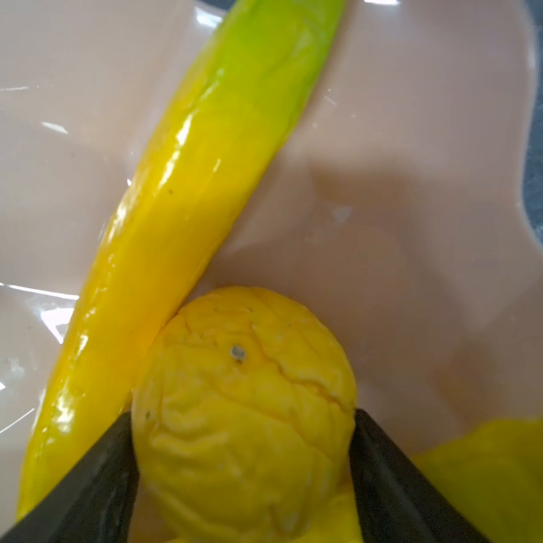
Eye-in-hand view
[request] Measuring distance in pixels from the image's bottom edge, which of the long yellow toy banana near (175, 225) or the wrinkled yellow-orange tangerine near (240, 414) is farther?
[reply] the long yellow toy banana
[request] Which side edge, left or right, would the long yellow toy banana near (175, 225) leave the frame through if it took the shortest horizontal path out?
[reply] left
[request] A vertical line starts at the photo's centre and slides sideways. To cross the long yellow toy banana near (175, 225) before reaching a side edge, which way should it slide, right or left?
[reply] left
